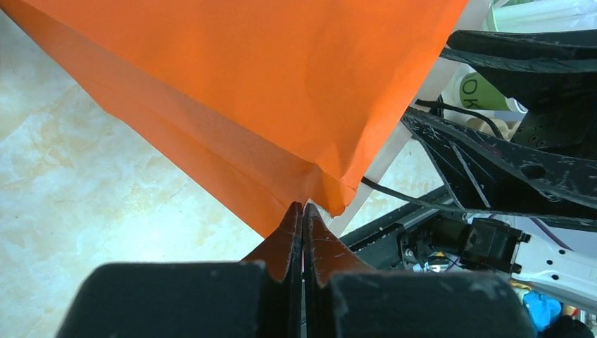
From the viewpoint of this photo, the spot at pixel column 177, row 79 is 5.4 inches away.
The spot at pixel column 385, row 32 sits 5.1 inches from the camera.
Of the spot at pixel column 82, row 216 and the spot at pixel column 179, row 14, the more remote from the camera is the spot at pixel column 82, row 216.
